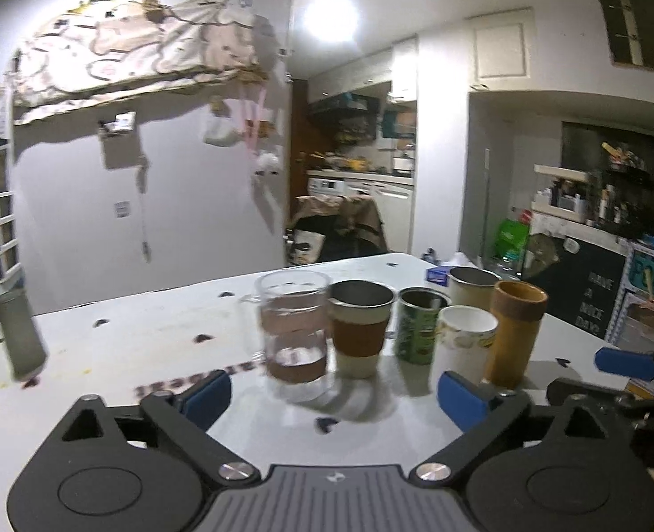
(1) Camera-to-spot at (215, 178) range? Give it in centimeters.
Solution: 120.7 cm
(2) Range to the spot at (456, 356)? Give it in centimeters.
Solution: 30.7 cm
(3) The spot at (350, 283) vs the spot at (387, 305): how much deeper into the scene is the first? Give it in centimeters.
Solution: 6.2 cm
(4) What's the depth to the spot at (449, 199)? Give it in centimeters.
Solution: 189.5 cm
